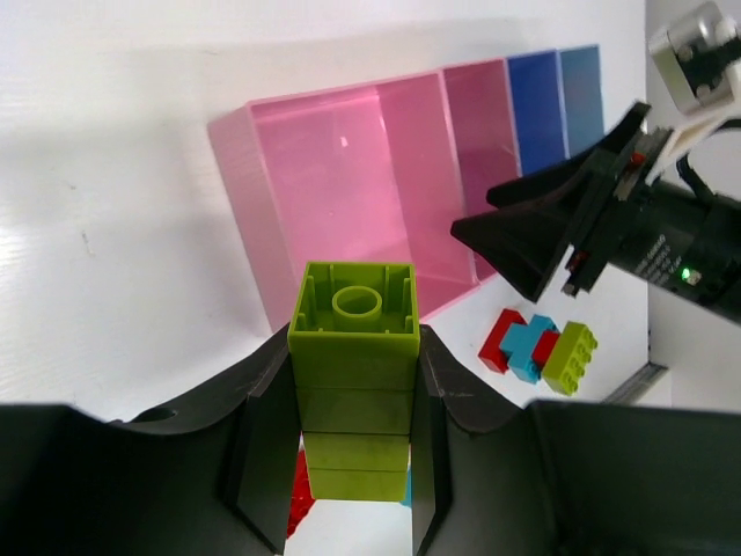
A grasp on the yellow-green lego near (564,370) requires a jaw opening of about 0.035 m.
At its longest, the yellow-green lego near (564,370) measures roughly 0.068 m.
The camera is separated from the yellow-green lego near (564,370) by 0.414 m.
